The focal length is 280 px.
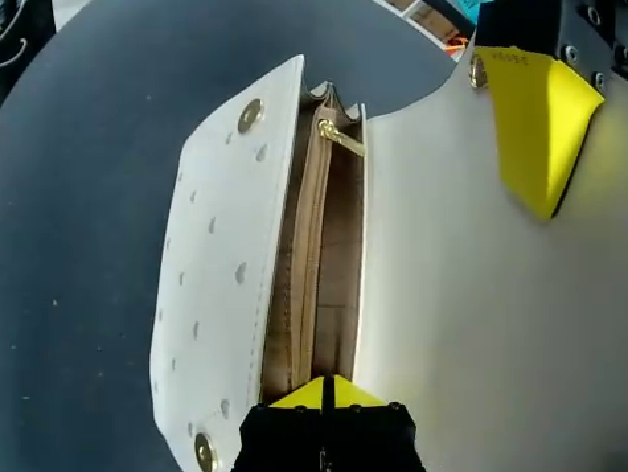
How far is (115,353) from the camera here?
5.91 inches

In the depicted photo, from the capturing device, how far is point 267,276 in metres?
0.094

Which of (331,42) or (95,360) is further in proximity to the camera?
(331,42)

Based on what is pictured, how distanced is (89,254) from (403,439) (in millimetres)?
219

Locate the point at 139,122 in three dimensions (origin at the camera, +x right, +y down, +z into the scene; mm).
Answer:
(-148, -102, 192)

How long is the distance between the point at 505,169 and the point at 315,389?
95mm

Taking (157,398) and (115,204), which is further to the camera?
(115,204)

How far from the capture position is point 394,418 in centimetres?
6.6

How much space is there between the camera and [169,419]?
132 millimetres

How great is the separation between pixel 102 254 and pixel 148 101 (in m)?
0.138

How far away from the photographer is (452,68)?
18.76 inches

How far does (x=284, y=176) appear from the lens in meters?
0.101

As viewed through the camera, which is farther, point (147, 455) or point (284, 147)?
point (147, 455)

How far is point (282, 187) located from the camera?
10.0 centimetres

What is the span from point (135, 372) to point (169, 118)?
0.204 meters

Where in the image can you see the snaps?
(249, 114)

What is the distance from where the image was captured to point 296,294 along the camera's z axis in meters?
0.100

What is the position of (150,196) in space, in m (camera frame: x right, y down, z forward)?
(-0.125, -0.034, 0.187)
